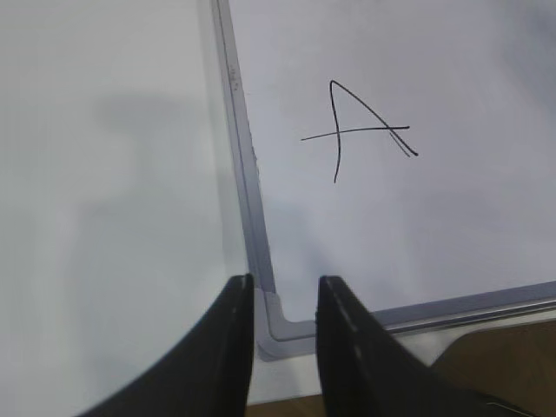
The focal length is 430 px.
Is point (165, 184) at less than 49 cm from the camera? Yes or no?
yes

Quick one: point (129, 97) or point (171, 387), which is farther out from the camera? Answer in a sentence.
When point (171, 387) and point (129, 97) are compared by camera distance, the farther is point (129, 97).

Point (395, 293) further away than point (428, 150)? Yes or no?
no

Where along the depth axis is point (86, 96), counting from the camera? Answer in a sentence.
Point (86, 96) has a depth from the camera of 39.5 cm.

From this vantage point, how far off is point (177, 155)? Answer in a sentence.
Relative to the camera, point (177, 155) sits at a depth of 36.7 cm.

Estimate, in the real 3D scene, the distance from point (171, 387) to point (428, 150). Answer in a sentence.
The segment joining point (171, 387) and point (428, 150) has a length of 34.0 cm.

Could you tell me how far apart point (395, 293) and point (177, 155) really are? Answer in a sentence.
Taking depth into account, point (395, 293) and point (177, 155) are 20.9 cm apart.

